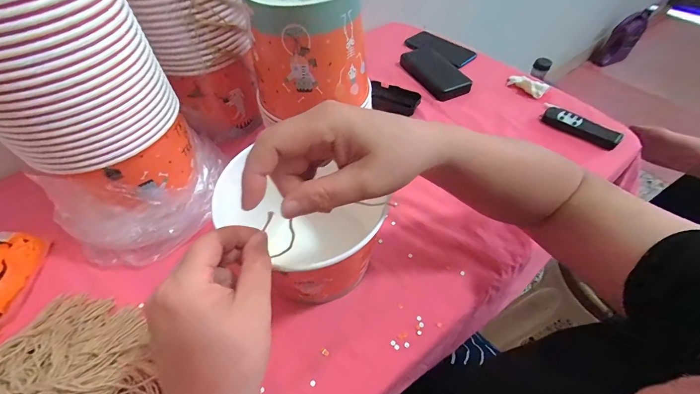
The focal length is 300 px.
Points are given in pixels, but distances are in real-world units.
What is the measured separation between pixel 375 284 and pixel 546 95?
480mm

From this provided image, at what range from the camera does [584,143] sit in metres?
0.504

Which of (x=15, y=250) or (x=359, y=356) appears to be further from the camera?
(x=15, y=250)

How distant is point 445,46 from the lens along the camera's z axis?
687 millimetres

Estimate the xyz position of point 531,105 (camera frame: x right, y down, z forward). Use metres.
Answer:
(0.338, -0.170, 0.563)

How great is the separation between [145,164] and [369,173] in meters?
0.297

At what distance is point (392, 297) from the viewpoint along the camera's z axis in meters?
0.353

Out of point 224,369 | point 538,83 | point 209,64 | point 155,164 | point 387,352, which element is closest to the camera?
point 224,369

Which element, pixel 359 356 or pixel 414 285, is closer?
pixel 359 356

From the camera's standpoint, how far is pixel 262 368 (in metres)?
0.181

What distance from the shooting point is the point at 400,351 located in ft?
1.046

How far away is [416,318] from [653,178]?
1.477 metres

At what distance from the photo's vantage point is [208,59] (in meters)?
0.405

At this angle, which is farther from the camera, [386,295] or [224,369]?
[386,295]

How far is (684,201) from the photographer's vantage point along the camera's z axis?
0.932 metres

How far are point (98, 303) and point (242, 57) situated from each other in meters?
0.363

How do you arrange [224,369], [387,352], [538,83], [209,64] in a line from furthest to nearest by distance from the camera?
[538,83]
[209,64]
[387,352]
[224,369]

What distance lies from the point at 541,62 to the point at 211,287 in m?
1.334

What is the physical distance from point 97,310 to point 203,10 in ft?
1.221

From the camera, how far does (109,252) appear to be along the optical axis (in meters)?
0.379

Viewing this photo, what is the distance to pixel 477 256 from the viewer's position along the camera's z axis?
0.379m

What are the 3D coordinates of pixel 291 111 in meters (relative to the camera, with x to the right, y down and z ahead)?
(-0.074, -0.108, 0.385)

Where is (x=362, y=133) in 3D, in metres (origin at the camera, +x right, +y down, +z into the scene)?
(0.007, -0.037, 0.175)
